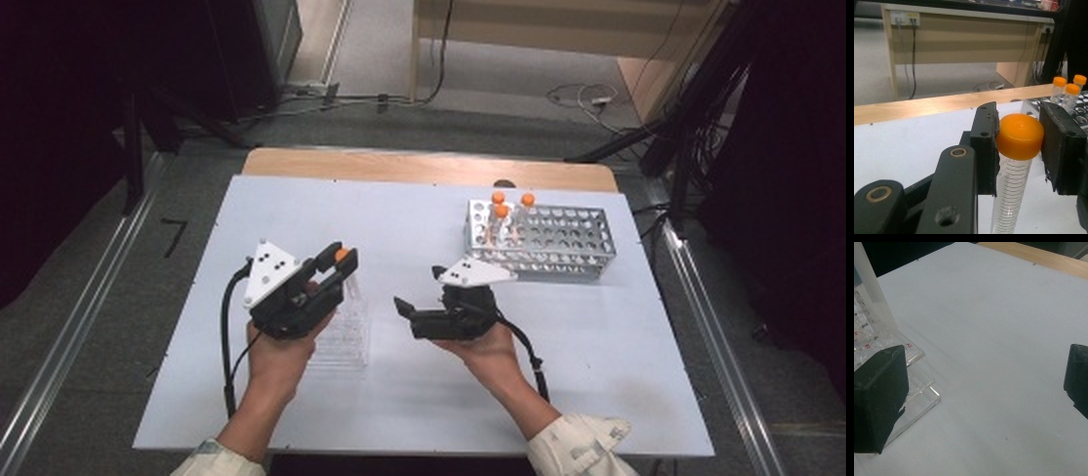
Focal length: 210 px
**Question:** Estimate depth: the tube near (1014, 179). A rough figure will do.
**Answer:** 10 cm

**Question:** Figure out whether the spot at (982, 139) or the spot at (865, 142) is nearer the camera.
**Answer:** the spot at (982, 139)

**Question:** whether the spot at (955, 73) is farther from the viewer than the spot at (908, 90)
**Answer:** yes

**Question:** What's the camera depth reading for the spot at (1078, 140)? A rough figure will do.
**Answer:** 7 cm

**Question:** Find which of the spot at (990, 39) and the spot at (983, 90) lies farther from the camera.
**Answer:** the spot at (983, 90)

